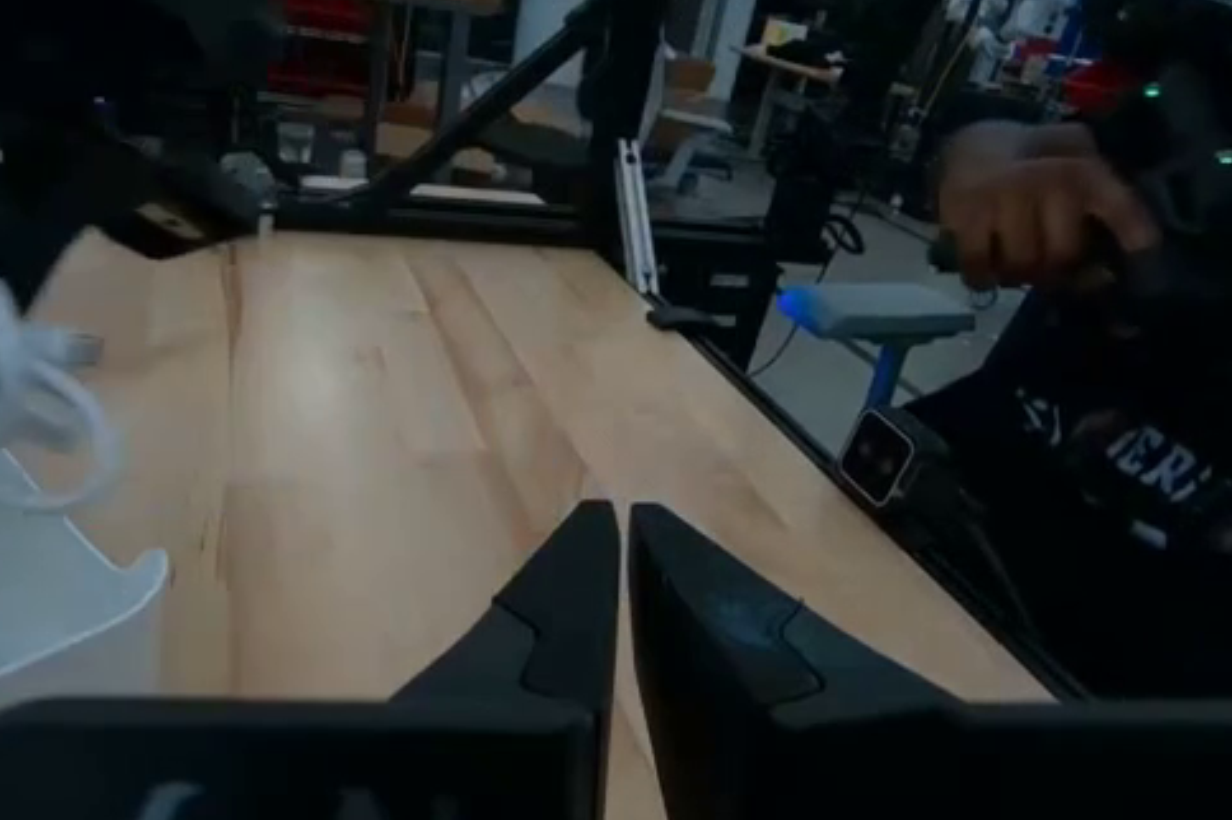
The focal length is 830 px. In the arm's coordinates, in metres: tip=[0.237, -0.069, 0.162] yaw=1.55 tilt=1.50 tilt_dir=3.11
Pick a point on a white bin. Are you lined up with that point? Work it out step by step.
White bin: at (57, 612)
Where the gripper would land if it went straight down: below the image
Offset right in the image ≈ -0.146 m
Offset up in the image ≈ 0.108 m
Image right, in the arm's axes = (cos(yaw), sin(yaw)) = (cos(1.55), sin(1.55)) = (0.021, 1.000)
Image up, in the arm's axes = (-sin(yaw), cos(yaw)) = (-1.000, 0.021)
Move = offset right × image right + offset up × image up = -0.146 × (0.021, 1.000) + 0.108 × (-1.000, 0.021) = (-0.111, -0.144) m
Goal = tip + move = (0.237, -0.069) + (-0.111, -0.144) = (0.126, -0.213) m
Distance to move = √((-0.111)² + (-0.144)²) = 0.182 m
Lined up (within 0.02 m)? 0.182 ≥ 0.02, so no
